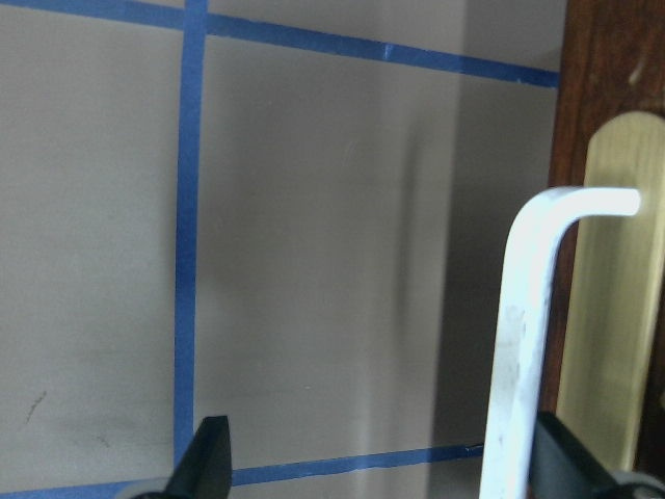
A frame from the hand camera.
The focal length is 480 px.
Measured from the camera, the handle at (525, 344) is 0.131 metres away.
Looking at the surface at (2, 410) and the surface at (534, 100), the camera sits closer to the surface at (2, 410).
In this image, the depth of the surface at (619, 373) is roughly 0.138 metres.
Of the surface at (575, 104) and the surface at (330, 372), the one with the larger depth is the surface at (330, 372).
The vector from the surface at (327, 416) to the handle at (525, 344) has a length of 0.179 metres.
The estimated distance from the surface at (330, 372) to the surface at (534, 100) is 0.205 metres.
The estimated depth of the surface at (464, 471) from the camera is 0.321 metres.
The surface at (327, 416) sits 0.285 metres from the camera.
